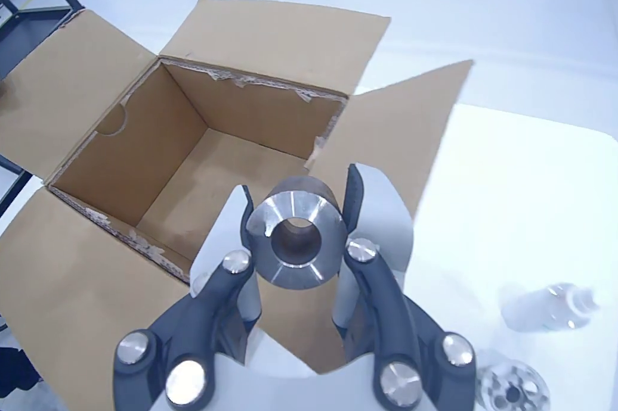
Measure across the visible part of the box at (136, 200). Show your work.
Real span ≈ 49.3 cm
Edge pixels: (1, 313), (365, 13)
Span in pixels = √((365 − 1)² + (313 − 13)²) = 472 px
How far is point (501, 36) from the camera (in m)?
1.39
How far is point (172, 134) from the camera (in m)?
0.48
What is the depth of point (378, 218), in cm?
9.2
